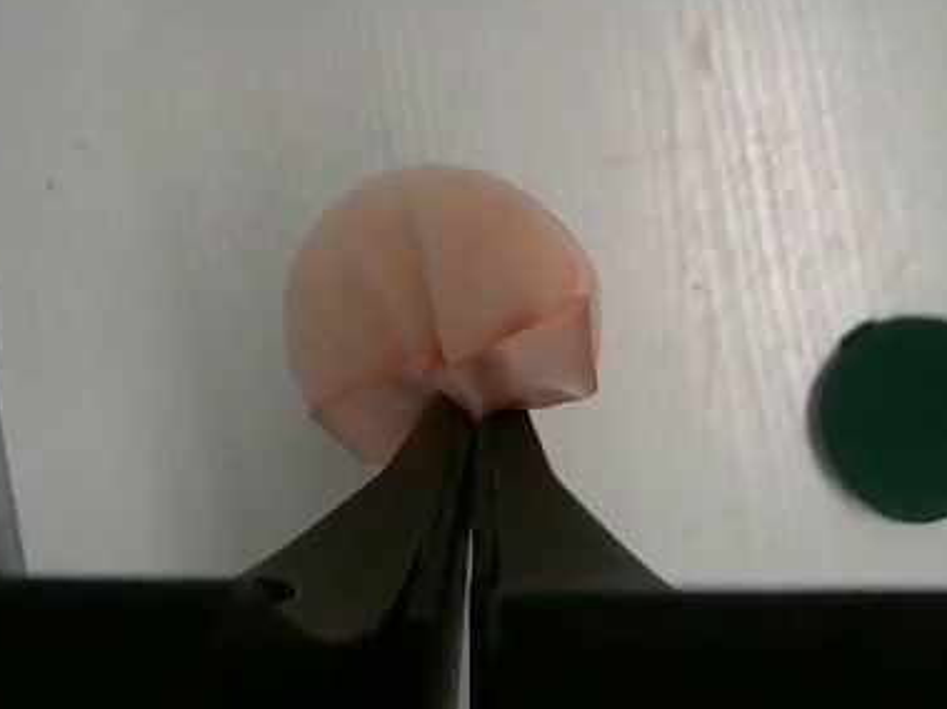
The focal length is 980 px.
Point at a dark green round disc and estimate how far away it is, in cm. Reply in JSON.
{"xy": [915, 415], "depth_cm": 25.1}
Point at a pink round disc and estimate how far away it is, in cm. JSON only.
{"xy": [403, 298], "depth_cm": 14.3}
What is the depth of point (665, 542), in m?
0.262
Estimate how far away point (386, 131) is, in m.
0.264
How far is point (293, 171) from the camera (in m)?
0.266
